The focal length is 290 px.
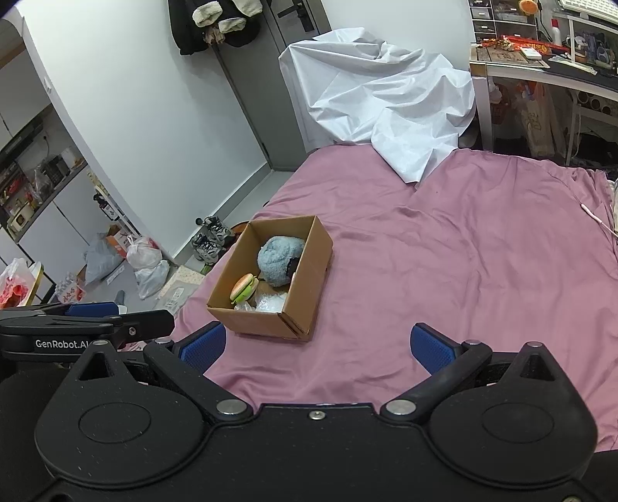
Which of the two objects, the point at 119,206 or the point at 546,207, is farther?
the point at 119,206

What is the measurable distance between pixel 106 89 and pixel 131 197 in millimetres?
579

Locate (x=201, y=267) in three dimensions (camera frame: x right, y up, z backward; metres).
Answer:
(-0.608, -0.067, -1.433)

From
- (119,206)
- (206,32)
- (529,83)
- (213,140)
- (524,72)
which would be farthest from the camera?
(213,140)

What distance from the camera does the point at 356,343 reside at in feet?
1.335

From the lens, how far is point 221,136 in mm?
1545

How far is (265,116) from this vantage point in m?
1.575

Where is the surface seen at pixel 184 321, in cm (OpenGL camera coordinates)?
(-28.4, -14.2, -56.0)

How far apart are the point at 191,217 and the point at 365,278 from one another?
1342 millimetres

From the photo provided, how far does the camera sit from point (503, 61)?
444 millimetres

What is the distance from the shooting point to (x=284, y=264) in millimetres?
497

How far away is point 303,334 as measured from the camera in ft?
1.410

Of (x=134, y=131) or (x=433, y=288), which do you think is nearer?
(x=433, y=288)

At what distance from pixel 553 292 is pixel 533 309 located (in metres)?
0.051

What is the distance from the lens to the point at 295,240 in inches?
20.68

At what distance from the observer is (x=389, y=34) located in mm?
855

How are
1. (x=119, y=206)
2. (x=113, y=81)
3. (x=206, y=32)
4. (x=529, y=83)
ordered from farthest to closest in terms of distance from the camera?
(x=119, y=206)
(x=206, y=32)
(x=113, y=81)
(x=529, y=83)

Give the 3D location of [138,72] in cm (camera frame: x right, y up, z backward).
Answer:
(-88.8, 91.3, -101.3)

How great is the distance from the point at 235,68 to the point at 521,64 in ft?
4.883

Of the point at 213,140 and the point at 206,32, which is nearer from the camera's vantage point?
the point at 206,32

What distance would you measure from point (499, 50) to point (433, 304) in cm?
71.9

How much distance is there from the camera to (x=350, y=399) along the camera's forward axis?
1.148 feet

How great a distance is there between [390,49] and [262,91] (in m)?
0.882
